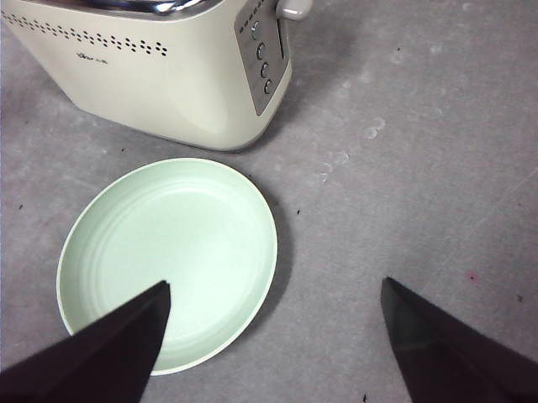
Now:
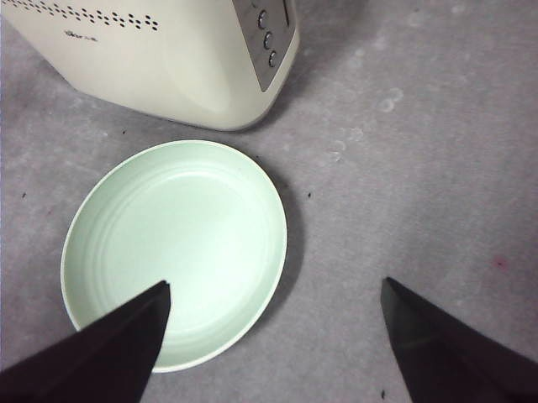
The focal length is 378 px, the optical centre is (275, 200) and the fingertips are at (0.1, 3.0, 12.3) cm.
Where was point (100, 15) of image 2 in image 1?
[113, 40]
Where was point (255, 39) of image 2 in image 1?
[254, 68]
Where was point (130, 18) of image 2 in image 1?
[142, 43]
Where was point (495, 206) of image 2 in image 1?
[468, 225]
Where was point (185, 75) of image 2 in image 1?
[187, 97]
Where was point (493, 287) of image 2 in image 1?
[466, 299]
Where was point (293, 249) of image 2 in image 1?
[282, 261]
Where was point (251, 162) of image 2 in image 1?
[245, 179]
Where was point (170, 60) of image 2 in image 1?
[174, 83]
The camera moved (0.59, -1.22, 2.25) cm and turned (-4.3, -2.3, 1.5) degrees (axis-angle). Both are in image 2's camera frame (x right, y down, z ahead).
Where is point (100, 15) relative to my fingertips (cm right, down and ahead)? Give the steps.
Match in image 1: (113, 40)
Lens distortion: small
With the camera's turn undone = (113, 40) rotated by (4.3, 2.3, -1.5) degrees = (121, 13)
Parallax in x = 121 - 100 = 21 px
Pixels from centre = 121 - 275 = -154 px
Depth = (focal length * move right - pixels from centre * move ahead) / parallax = (378 * 0.59 - (-154) * 2.25) / 21 = (223.02 - (-346.5)) / 21 = 569.52 / 21 = 27.1 cm
Right of the camera = (x - centre x) * depth / focal length = (100 - 275) * 27.1 / 378 = -12.5 cm
Down from the camera = (y - centre y) * depth / focal length = (15 - 200) * 27.1 / 378 = -13.3 cm
Offset = (right, down, depth) - fingertips = (-12.5, -13.3, 27.1) - (0.1, 3.0, 12.3) = (-12.6, -16.3, 14.8) cm
If I closed now, would that point be between the fingertips? no
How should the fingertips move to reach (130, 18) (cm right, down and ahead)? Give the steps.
Match in image 1: (142, 43)
Lens distortion: small
With the camera's turn undone = (142, 43) rotated by (4.3, 2.3, -1.5) degrees = (150, 15)
Parallax in x = 150 - 130 = 20 px
Pixels from centre = 150 - 275 = -125 px
Depth = (focal length * move right - pixels from centre * move ahead) / parallax = (378 * 0.59 - (-125) * 2.25) / 20 = (223.02 - (-281.25)) / 20 = 504.27 / 20 = 25.2 cm
Right of the camera = (x - centre x) * depth / focal length = (130 - 275) * 25.2 / 378 = -9.7 cm
Down from the camera = (y - centre y) * depth / focal length = (18 - 200) * 25.2 / 378 = -12.1 cm
Offset = (right, down, depth) - fingertips = (-9.7, -12.1, 25.2) - (0.1, 3.0, 12.3) = (-9.8, -15.1, 12.9) cm
If I closed now, would that point be between the fingertips? no
